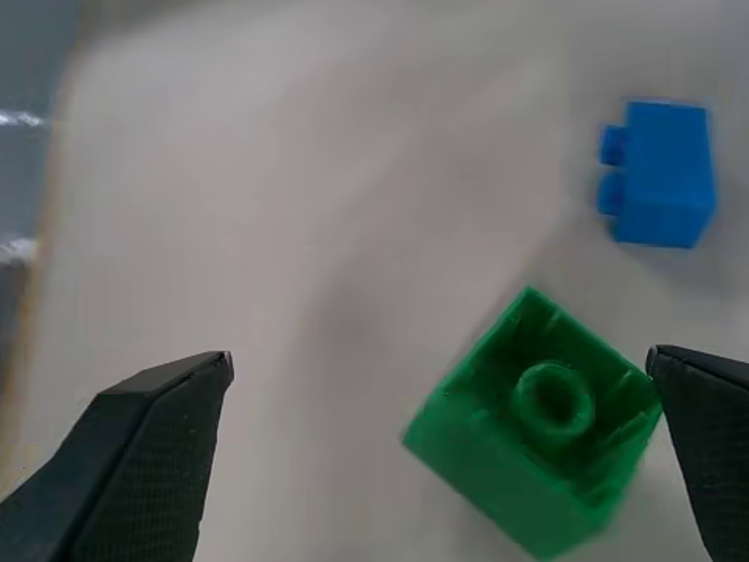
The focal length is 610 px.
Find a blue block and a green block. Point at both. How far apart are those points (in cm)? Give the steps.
Blue block: pixel (661, 174), depth ≈ 13.4 cm
Green block: pixel (540, 421), depth ≈ 10.6 cm
Offset across the image ≈ 5.9 cm
Depth offset = 13.4 - 10.6 = 2.8 cm
Distance = √(offset across the image² + depth offset²) = √(5.9² + 2.8²) = 6.5 cm
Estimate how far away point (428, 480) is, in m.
0.116
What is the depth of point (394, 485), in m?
0.116
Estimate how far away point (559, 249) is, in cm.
14.2
